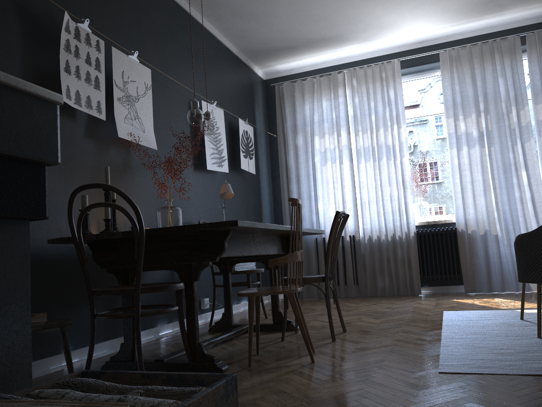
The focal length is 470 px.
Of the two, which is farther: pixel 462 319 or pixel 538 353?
pixel 462 319

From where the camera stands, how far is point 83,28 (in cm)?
299

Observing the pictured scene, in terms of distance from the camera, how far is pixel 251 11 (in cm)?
470

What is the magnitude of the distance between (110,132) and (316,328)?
2.04 m

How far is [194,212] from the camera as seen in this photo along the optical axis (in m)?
4.28

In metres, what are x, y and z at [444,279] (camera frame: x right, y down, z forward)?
(1.95, 0.76, 5.28)

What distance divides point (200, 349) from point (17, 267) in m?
1.45

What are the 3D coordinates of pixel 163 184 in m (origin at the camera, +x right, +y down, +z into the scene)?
(-0.81, -0.20, 3.55)

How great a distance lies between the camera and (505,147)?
5074 mm

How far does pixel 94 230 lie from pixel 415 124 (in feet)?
13.9

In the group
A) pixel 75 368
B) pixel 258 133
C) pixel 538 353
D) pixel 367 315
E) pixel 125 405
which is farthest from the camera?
pixel 258 133

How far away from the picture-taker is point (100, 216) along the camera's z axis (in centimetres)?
311

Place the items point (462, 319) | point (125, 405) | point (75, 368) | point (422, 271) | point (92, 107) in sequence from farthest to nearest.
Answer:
point (422, 271), point (462, 319), point (92, 107), point (75, 368), point (125, 405)

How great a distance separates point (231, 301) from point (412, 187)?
296cm

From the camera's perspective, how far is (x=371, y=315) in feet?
13.1

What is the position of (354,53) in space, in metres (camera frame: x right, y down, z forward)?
(1.05, -1.97, 5.86)

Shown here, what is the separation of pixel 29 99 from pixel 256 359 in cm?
188

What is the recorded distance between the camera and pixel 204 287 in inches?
170

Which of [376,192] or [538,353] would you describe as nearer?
[538,353]

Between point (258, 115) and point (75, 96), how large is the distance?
3.40 metres

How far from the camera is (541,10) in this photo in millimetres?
5095

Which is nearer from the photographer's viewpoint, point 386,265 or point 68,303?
point 68,303

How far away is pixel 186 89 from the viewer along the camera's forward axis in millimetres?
4360
